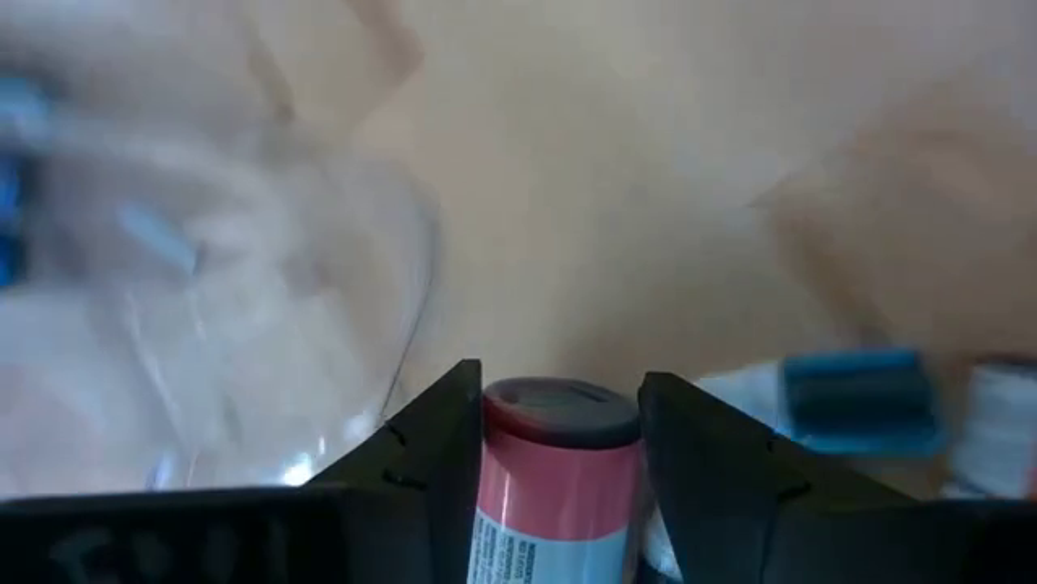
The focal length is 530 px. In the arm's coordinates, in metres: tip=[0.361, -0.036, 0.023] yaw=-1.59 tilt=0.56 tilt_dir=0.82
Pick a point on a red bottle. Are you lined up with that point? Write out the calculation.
Red bottle: at (548, 484)
Going straight down, the gripper lands at: (571, 388)
Error right in the picture ≈ 0.000 m
Error up in the picture ≈ -0.015 m
Picture right, in the arm's axes = (cos(yaw), sin(yaw)) = (cos(-1.59), sin(-1.59)) = (-0.019, -1.000)
Picture up, in the arm's axes = (-sin(yaw), cos(yaw)) = (1.000, -0.019)
Move = error right × picture right + error up × picture up = 0.000 × (-0.019, -1.000) + (-0.015) × (1.000, -0.019) = (-0.015, 0.000) m
Target = tip + move = (0.361, -0.036) + (-0.015, 0.000) = (0.346, -0.036) m
Length of the move = √((-0.015)² + 0.000²) = 0.015 m
Lined up (within 0.02 m)? 0.015 < 0.02, so yes
